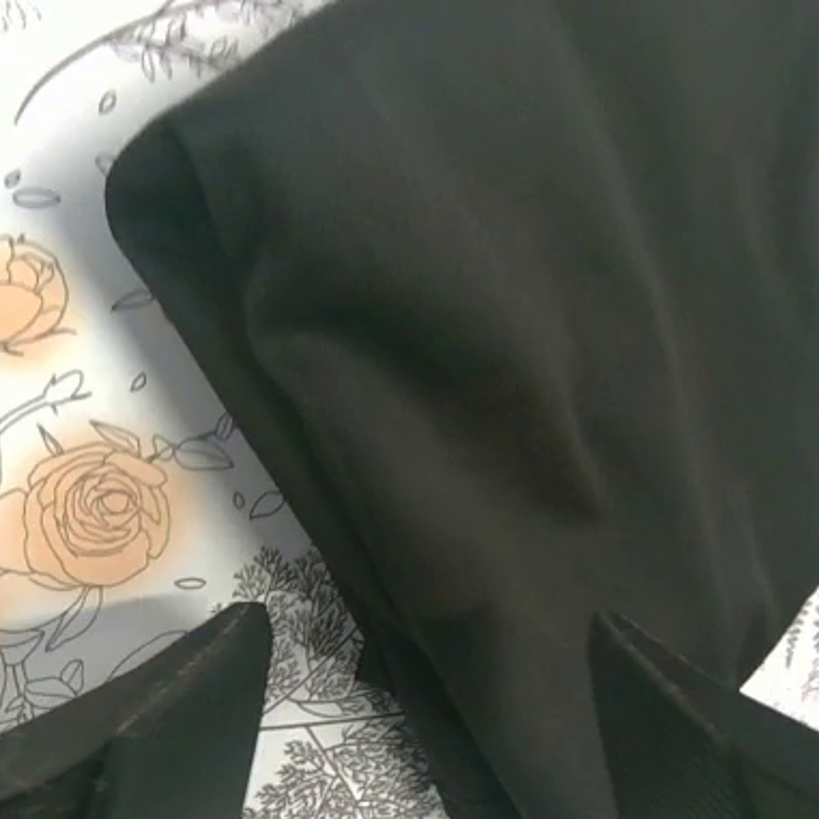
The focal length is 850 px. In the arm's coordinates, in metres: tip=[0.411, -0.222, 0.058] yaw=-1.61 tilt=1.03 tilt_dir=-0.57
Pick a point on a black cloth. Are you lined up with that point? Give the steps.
Black cloth: at (555, 291)
Spot straight below the gripper: (306, 601)
Gap right in the picture ~ 0.042 m
Gap up in the picture ~ 0.066 m
Picture right, in the arm's axes = (cos(yaw), sin(yaw)) = (cos(-1.61), sin(-1.61)) = (-0.039, -0.999)
Picture up, in the arm's axes = (-sin(yaw), cos(yaw)) = (0.999, -0.039)
Move = gap right * picture right + gap up * picture up = 0.042 * (-0.039, -0.999) + 0.066 * (0.999, -0.039) = (0.064, -0.045) m
Target = tip + move = (0.411, -0.222) + (0.064, -0.045) = (0.475, -0.267) m
Distance to move = sqrt(0.064**2 + (-0.045)**2) = 0.078 m
Lined up (within 0.02 m)? 0.078 >= 0.02, so no
